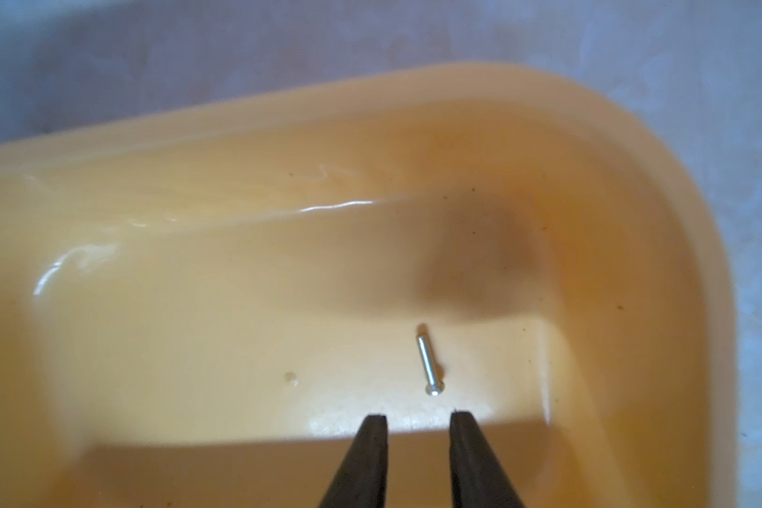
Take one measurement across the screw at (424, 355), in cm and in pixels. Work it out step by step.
Physical size ≈ 2.7 cm
Opposite edges: (417, 332), (437, 395)
Size in pixels = √((437 − 417)² + (395 − 332)²) = 66 px
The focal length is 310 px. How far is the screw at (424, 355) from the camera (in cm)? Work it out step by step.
Distance = focal length × physical size ÷ size in pixels = 310 × 2.7 ÷ 66 = 12.7 cm
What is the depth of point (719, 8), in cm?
10.6
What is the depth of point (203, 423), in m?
0.142
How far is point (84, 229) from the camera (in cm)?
12.7
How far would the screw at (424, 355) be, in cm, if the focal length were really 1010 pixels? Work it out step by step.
Distance = focal length × physical size ÷ size in pixels = 1010 × 2.7 ÷ 66 = 41.3 cm
